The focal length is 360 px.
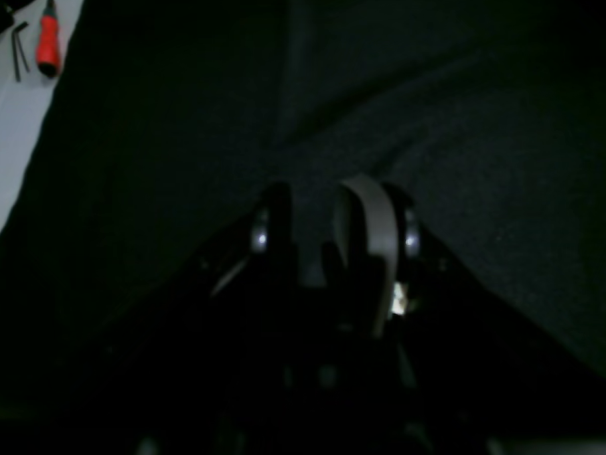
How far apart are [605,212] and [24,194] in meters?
0.420

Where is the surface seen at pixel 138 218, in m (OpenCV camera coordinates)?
(-0.119, -0.006, 0.273)

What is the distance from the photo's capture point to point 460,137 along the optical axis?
0.226 meters

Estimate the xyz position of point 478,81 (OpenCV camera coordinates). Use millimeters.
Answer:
(120, -100, 239)

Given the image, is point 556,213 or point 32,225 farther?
point 32,225

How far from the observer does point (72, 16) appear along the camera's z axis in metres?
0.414

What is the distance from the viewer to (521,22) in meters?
0.250

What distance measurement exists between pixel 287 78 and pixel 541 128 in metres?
0.187

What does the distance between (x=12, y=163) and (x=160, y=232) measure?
0.194m

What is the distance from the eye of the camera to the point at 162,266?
250 mm

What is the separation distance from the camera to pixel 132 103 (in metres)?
0.330

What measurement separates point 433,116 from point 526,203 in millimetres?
84

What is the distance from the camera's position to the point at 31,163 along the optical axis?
1.095 ft

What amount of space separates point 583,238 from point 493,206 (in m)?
0.048

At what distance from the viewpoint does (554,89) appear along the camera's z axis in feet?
0.725

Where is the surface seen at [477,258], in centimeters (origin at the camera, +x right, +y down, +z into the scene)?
(9.7, 1.7, 19.3)

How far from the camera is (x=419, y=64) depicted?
26.0 cm

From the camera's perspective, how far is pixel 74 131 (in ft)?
1.105

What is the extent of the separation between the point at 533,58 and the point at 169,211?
27.4 cm

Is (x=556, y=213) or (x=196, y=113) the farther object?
(x=196, y=113)

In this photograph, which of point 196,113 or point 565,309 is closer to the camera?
point 565,309
